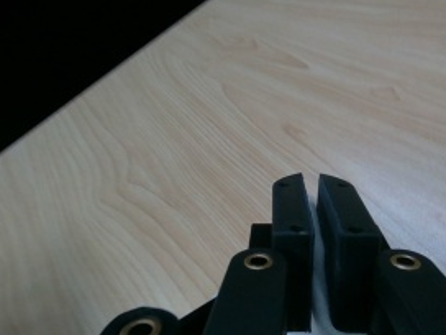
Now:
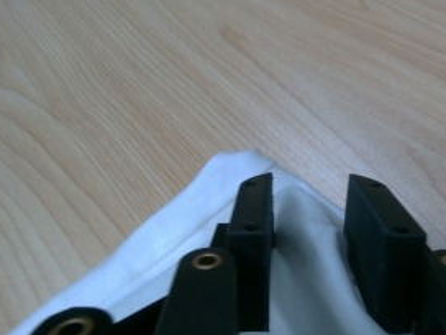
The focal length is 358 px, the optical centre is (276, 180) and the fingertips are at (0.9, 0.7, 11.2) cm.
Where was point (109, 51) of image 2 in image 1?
[203, 151]
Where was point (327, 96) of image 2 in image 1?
[369, 174]
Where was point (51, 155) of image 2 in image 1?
[167, 232]
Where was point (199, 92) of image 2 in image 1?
[270, 178]
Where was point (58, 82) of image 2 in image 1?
[169, 178]
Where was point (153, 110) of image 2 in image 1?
[237, 195]
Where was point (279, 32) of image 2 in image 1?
[329, 125]
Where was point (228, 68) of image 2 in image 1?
[291, 157]
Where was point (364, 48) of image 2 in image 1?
[397, 132]
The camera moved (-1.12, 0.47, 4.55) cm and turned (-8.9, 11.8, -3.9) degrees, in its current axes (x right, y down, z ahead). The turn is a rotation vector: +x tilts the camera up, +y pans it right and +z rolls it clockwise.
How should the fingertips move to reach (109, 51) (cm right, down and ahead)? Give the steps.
Match in image 1: (203, 151)
Lens distortion: small
Without the rotation = (203, 151) rotated by (8.9, -11.8, 3.9) degrees = (123, 82)
Disparity in y = 82 - 51 = 31 px
Pixels from centre = 82 - 180 = -98 px
Depth = (focal length * move down - pixels from centre * move ahead) / disparity = (358 * 0.47 - (-98) * 4.55) / 31 = (168.26 - (-445.9)) / 31 = 614.16 / 31 = 19.8 cm
Right of the camera = (x - centre x) * depth / focal length = (109 - 276) * 19.8 / 358 = -9.2 cm
Down from the camera = (y - centre y) * depth / focal length = (51 - 180) * 19.8 / 358 = -7.1 cm
Offset = (right, down, depth) - fingertips = (-9.2, -7.1, 19.8) - (0.9, 0.7, 11.2) = (-10.1, -7.8, 8.6) cm
Would the fingertips close on that exact spot? no
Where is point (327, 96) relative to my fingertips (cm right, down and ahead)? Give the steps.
Match in image 1: (369, 174)
Lens distortion: small
Without the rotation = (369, 174) rotated by (8.9, -11.8, 3.9) degrees = (296, 122)
Disparity in x = 296 - 327 = -31 px
Pixels from centre = 296 - 276 = 20 px
Depth = (focal length * move right - pixels from centre * move ahead) / disparity = (358 * (-1.12) - 20 * 4.55) / (-31) = (-400.96 - 91) / (-31) = -491.96 / (-31) = 15.9 cm
Right of the camera = (x - centre x) * depth / focal length = (327 - 276) * 15.9 / 358 = 2.3 cm
Down from the camera = (y - centre y) * depth / focal length = (96 - 180) * 15.9 / 358 = -3.7 cm
Offset = (right, down, depth) - fingertips = (2.3, -3.7, 15.9) - (0.9, 0.7, 11.2) = (1.4, -4.4, 4.7) cm
Would the fingertips close on that exact spot? no
